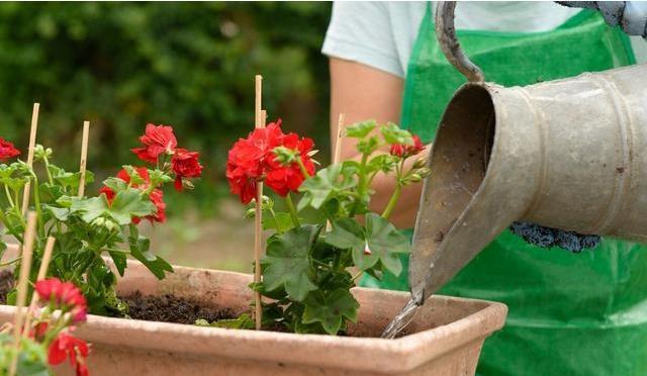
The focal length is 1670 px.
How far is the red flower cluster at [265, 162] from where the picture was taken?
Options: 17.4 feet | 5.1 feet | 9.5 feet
5.1 feet

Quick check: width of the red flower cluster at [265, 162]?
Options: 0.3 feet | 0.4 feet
0.3 feet

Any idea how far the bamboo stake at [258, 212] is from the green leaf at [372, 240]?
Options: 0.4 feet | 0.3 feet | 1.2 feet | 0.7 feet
0.4 feet

